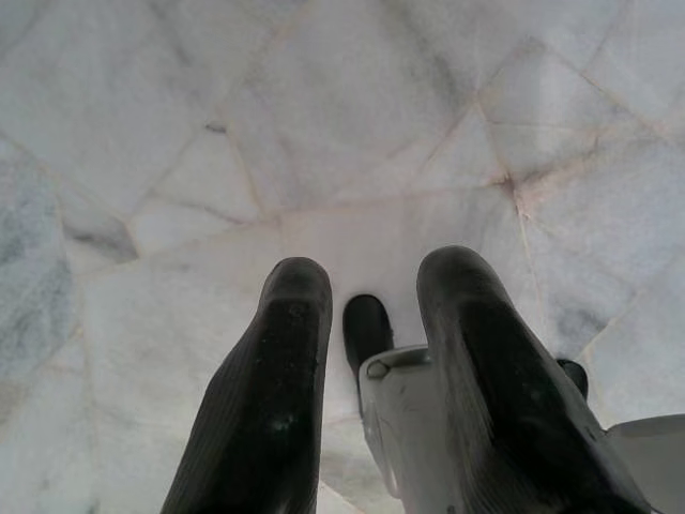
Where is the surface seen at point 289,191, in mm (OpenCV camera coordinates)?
(-85, -102, 667)

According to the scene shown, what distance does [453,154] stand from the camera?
2.207 ft

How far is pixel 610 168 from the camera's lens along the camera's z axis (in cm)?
68.1

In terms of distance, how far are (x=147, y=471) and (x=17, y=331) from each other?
0.956 feet

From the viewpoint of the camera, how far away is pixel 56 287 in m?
0.665

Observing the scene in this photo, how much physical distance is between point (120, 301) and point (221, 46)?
1.402 ft

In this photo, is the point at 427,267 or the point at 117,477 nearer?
the point at 427,267

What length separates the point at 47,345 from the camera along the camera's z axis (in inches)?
26.04

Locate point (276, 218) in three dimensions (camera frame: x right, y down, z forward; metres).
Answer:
(-0.105, -0.059, 0.665)

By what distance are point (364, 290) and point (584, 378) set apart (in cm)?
36.3

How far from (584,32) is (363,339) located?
0.608 meters

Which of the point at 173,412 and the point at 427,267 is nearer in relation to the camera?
the point at 427,267

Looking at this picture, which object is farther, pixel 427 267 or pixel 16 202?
pixel 16 202

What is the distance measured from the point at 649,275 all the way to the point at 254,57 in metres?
0.706

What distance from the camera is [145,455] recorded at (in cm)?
65.4

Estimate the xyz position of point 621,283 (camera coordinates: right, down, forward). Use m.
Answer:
(0.429, 0.040, 0.670)

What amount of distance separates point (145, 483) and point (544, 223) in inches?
28.62

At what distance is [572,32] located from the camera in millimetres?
696

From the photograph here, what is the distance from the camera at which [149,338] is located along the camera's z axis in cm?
66.1

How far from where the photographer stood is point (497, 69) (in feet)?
2.248

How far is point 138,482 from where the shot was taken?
653 mm
